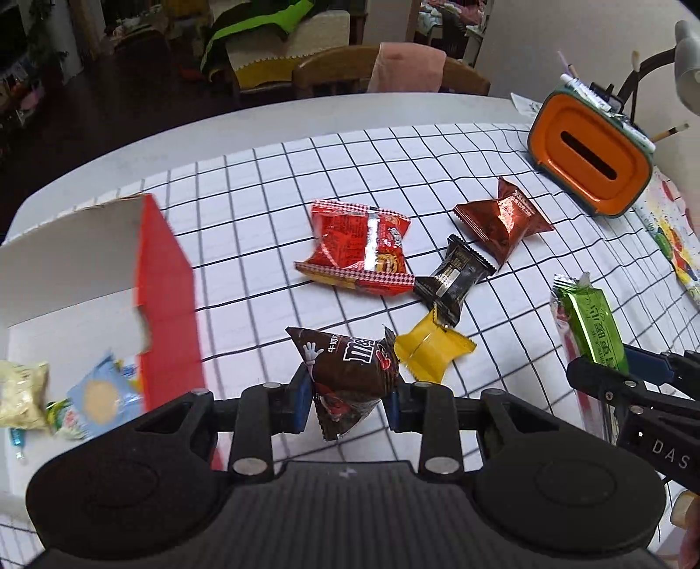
Any brown chocolate-candy pouch in view? Yes or no? Yes.
Find the red checker-edged bag. Give the pixel, then the depth in centimetres. It may not be in the frame, in which case answer "NOT_FOUND". (359, 245), 27.9 centimetres
At which pixel can you see a black packet, and how far away, in centimetres? It may not be in the frame, in which case answer "NOT_FOUND". (453, 276), 27.3 centimetres
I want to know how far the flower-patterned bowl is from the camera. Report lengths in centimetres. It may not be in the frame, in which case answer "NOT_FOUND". NOT_FOUND
distance from the surface at (303, 295) to the surface at (412, 344), in centimetres? 10.3 centimetres.
Estimate the camera's range to the red box at (164, 280). Report lengths in centimetres. It may not be in the frame, in which case answer "NOT_FOUND". 19.9 centimetres.
